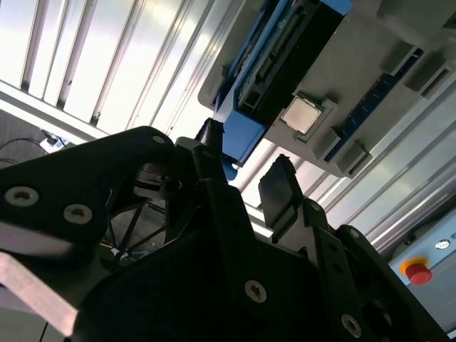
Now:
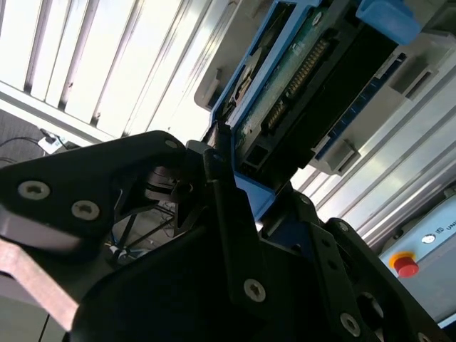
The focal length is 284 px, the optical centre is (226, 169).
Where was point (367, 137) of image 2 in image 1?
[378, 138]
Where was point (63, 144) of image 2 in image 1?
[65, 145]
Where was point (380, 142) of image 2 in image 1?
[392, 143]
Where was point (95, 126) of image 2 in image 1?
[94, 126]
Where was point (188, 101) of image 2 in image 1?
[191, 100]
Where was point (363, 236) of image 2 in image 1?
[373, 242]
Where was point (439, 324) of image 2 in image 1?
[449, 334]
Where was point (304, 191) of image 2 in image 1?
[312, 194]
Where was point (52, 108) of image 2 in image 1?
[50, 107]
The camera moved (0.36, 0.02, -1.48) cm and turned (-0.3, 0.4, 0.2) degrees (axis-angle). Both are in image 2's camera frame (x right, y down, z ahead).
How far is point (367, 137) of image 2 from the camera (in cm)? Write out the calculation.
In image 1: (378, 138)
Lens distortion: small
Without the rotation = (378, 138) rotated by (0.3, -0.4, -0.2) degrees = (375, 136)
Shift in x = 375 - 367 = 8 px, too small to triangulate
Depth ~ 34.5 cm
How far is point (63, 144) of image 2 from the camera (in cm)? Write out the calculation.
In image 1: (65, 145)
Lens distortion: small
Without the rotation = (65, 145) rotated by (0.3, -0.4, -0.2) degrees = (62, 144)
Shift in x = 62 - 63 = -1 px, too small to triangulate
Depth ~ 126.1 cm
